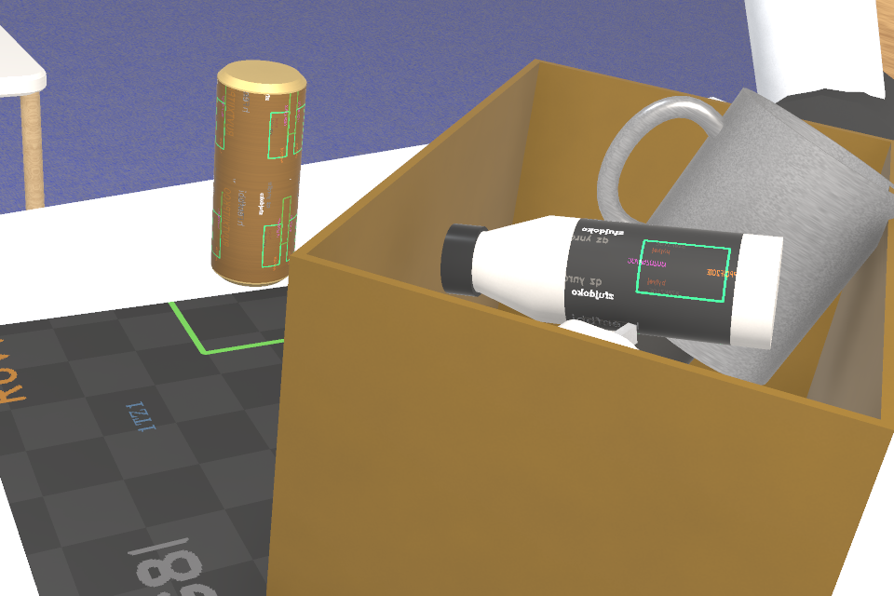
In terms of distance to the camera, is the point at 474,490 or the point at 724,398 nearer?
the point at 724,398

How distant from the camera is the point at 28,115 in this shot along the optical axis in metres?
1.70

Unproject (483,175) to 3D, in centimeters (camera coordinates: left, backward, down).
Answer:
(-1.9, -58.6, -6.3)

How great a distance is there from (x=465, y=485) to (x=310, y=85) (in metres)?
2.95

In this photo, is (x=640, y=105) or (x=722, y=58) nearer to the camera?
(x=640, y=105)

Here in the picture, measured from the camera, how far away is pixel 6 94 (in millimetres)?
1656

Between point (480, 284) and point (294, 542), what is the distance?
0.13m

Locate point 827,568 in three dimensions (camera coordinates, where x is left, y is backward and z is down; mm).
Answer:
(-122, -362, 87)

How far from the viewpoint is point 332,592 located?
0.44 meters

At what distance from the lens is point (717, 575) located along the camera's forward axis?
1.238ft

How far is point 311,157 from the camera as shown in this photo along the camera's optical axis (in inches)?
108.55

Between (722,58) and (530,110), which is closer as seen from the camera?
(530,110)

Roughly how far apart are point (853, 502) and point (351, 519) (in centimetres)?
17.9

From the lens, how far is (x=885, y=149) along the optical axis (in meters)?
0.59

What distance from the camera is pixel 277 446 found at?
1.384 ft

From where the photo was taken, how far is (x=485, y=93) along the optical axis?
3.38 m

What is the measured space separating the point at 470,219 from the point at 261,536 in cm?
19.2

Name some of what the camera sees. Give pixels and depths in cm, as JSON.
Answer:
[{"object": "can", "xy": [256, 170], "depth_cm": 67.7}]
